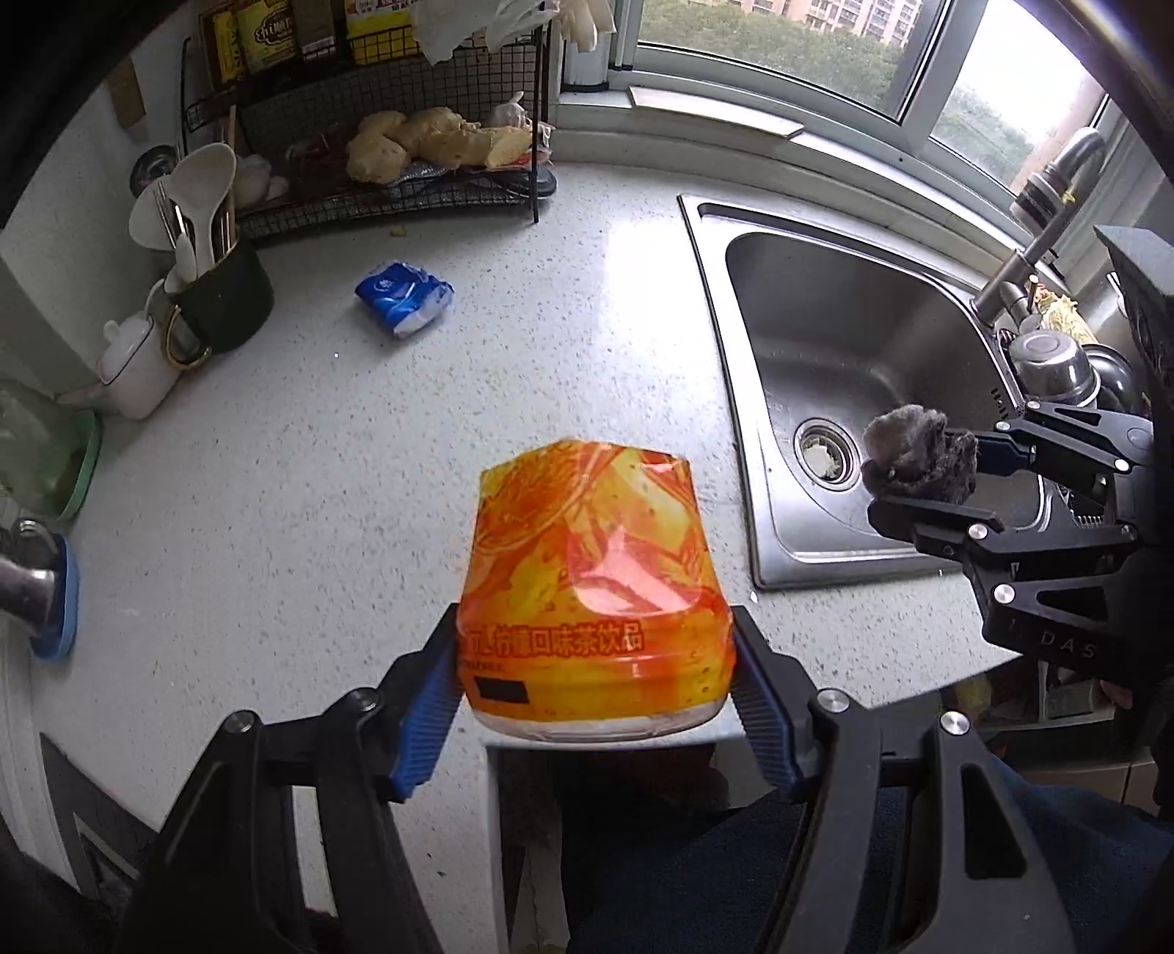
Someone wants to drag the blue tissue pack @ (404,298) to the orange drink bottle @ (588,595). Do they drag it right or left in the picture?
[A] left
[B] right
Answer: B
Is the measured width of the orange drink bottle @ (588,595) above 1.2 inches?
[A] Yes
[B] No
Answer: A
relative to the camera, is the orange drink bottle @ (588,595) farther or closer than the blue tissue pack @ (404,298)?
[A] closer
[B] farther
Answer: A
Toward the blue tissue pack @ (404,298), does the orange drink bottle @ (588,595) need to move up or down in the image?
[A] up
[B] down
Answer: A
